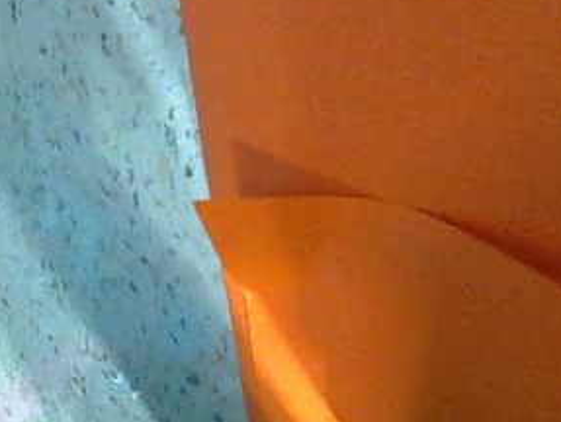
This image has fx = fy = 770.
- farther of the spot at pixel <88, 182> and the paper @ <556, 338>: the spot at pixel <88, 182>
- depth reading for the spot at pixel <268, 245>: 100 mm
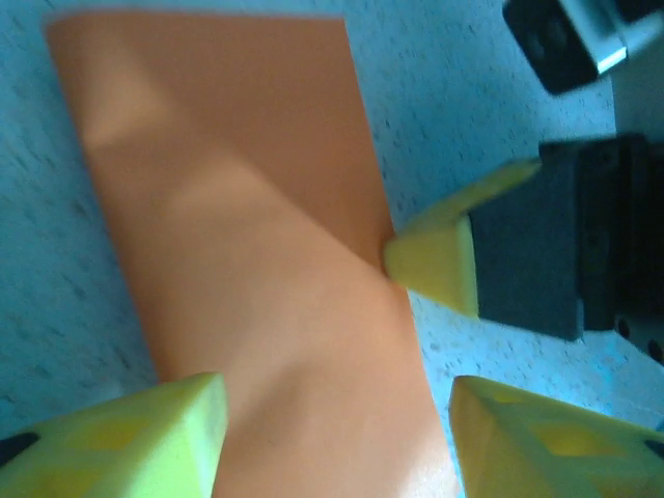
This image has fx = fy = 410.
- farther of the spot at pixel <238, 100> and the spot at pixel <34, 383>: the spot at pixel <238, 100>
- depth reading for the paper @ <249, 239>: 136 mm
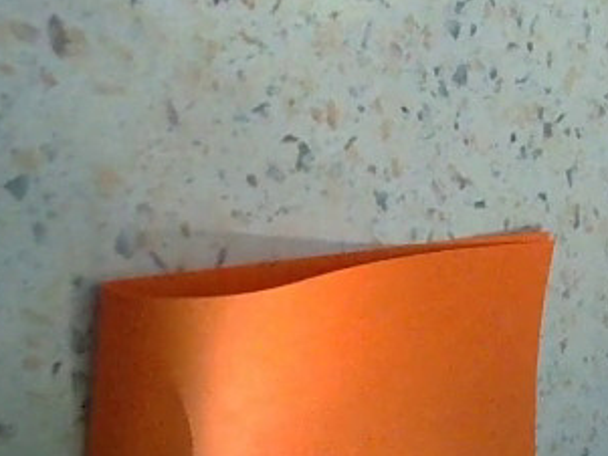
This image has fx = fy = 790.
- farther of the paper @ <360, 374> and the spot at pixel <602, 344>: the spot at pixel <602, 344>
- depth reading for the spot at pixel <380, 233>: 114 mm
